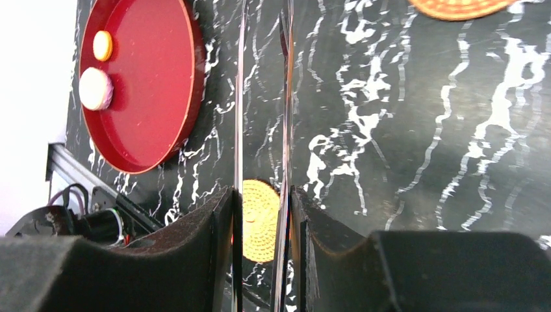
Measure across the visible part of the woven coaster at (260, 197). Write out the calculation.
Real span ≈ 9.7 cm
Opposite edges: (261, 181), (261, 262)
Span in pixels = 262 − 181 = 81 px
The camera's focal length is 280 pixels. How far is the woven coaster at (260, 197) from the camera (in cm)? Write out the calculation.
Distance from the camera = focal length × real span ÷ span in pixels = 280 × 9.7 ÷ 81 = 33.5 cm
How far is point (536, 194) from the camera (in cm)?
20.3
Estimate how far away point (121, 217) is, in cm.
48.5
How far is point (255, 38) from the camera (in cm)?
32.6
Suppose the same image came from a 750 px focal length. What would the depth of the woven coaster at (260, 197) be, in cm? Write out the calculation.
Distance from the camera = focal length × real span ÷ span in pixels = 750 × 9.7 ÷ 81 = 89.8 cm
